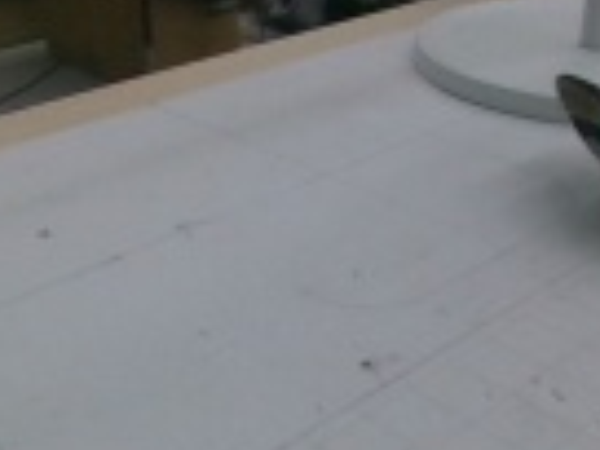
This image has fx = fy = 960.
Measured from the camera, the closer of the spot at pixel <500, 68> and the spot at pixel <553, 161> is the spot at pixel <553, 161>.
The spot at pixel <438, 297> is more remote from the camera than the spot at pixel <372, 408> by 55 millimeters.
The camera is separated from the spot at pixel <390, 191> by 419 millimeters.
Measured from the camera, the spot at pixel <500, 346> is 312 millimeters away.
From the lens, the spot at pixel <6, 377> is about 301 millimeters away.
